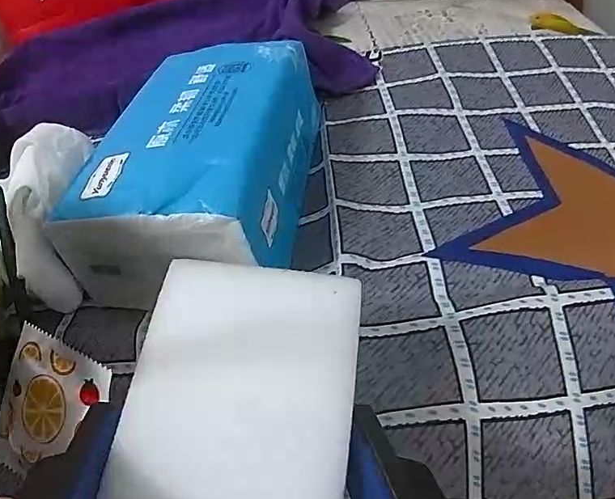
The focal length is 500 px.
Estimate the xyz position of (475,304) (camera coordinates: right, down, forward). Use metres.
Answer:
(0.064, 0.020, 0.180)

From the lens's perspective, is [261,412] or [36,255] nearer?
[261,412]

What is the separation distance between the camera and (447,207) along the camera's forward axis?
230 mm

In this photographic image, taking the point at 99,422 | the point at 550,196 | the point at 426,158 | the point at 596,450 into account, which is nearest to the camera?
the point at 99,422

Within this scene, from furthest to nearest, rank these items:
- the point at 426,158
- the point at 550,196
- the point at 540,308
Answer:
the point at 426,158
the point at 550,196
the point at 540,308

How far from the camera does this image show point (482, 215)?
8.74 inches

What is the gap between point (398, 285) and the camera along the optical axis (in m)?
0.196

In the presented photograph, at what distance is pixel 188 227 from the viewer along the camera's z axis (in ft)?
0.555

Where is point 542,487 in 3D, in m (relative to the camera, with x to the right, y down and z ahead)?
(0.078, 0.073, 0.134)

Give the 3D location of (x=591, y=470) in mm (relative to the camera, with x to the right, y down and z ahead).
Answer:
(99, 70, 136)

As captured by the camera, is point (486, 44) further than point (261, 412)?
Yes

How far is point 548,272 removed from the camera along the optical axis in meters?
0.188

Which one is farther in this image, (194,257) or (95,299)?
(95,299)

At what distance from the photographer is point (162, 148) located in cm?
19.3

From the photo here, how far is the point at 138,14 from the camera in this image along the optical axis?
462mm

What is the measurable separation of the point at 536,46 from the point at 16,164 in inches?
13.71

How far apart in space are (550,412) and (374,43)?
322mm

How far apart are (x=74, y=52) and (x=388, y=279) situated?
0.452 m

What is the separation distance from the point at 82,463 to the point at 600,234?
0.220 metres

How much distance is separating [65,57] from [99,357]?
1.360ft

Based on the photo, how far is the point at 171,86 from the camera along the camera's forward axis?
9.40 inches

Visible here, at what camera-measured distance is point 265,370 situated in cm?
10.8

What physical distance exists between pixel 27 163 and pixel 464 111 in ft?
0.800
